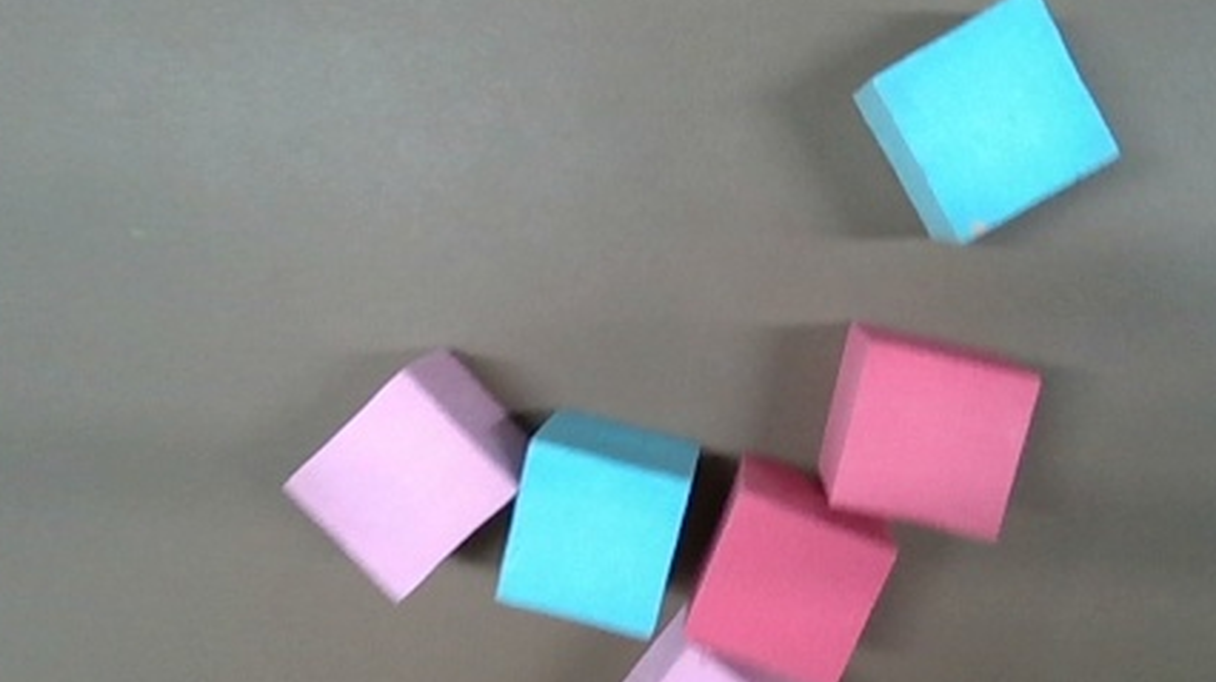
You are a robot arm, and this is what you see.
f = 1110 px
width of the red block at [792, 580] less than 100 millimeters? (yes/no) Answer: Yes
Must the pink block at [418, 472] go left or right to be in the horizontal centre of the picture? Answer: Right
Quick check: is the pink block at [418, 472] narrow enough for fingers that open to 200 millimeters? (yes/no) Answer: Yes
